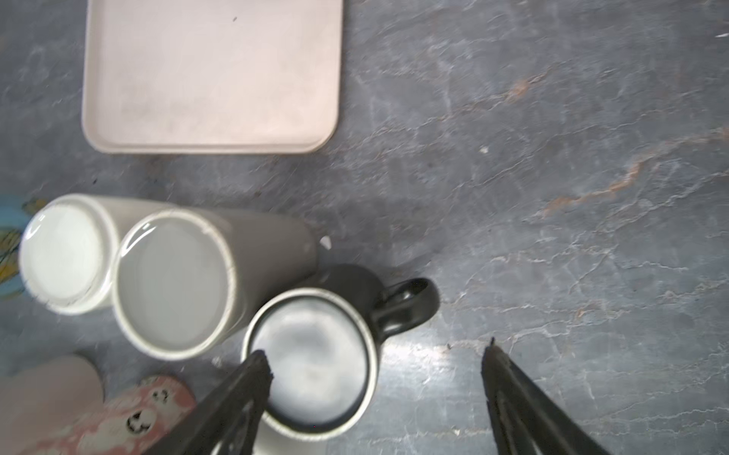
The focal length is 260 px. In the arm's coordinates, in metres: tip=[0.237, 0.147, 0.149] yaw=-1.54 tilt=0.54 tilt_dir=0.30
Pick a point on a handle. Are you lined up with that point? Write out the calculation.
Handle: at (408, 305)
Spot straight below the gripper: (388, 312)
Offset right in the image ≈ 0.012 m
Offset up in the image ≈ 0.003 m
Image right, in the arm's axes = (cos(yaw), sin(yaw)) = (cos(-1.54), sin(-1.54)) = (0.031, -1.000)
Image up, in the arm's axes = (-sin(yaw), cos(yaw)) = (1.000, 0.031)
Move = offset right · image right + offset up · image up = 0.012 · (0.031, -1.000) + 0.003 · (1.000, 0.031) = (0.003, -0.012) m
Goal = tip + move = (0.237, 0.147) + (0.003, -0.012) = (0.240, 0.135) m
Distance to move = √(0.003² + (-0.012)²) = 0.012 m
Lined up (within 0.02 m)? 0.012 < 0.02, so yes
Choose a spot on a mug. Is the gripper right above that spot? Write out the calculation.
Mug: at (322, 327)
Spot straight below the gripper: (388, 312)
Offset right in the image ≈ -0.034 m
Offset up in the image ≈ -0.004 m
Image right, in the arm's axes = (cos(yaw), sin(yaw)) = (cos(-1.54), sin(-1.54)) = (0.031, -1.000)
Image up, in the arm's axes = (-sin(yaw), cos(yaw)) = (1.000, 0.031)
Move = offset right · image right + offset up · image up = -0.034 · (0.031, -1.000) + (-0.004) · (1.000, 0.031) = (-0.005, 0.034) m
Goal = tip + move = (0.237, 0.147) + (-0.005, 0.034) = (0.232, 0.181) m
Distance to move = √((-0.005)² + 0.034²) = 0.034 m
Lined up (within 0.02 m)? 0.034 ≥ 0.02, so no
